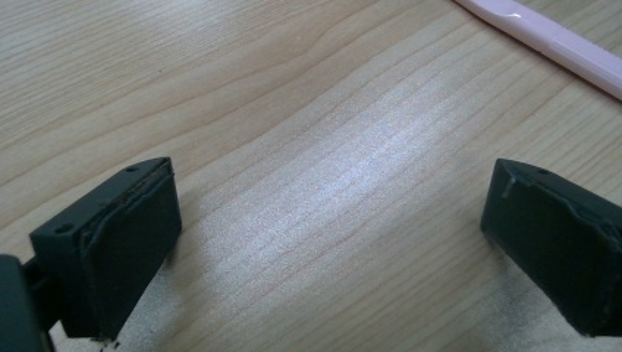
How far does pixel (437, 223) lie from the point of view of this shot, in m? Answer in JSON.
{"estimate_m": 0.10}
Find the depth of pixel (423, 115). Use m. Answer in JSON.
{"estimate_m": 0.11}
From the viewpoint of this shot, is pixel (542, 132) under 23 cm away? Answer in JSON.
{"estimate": true}
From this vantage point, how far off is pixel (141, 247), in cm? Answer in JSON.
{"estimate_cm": 7}
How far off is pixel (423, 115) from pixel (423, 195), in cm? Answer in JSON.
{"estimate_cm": 3}
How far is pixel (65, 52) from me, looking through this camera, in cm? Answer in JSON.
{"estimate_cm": 12}
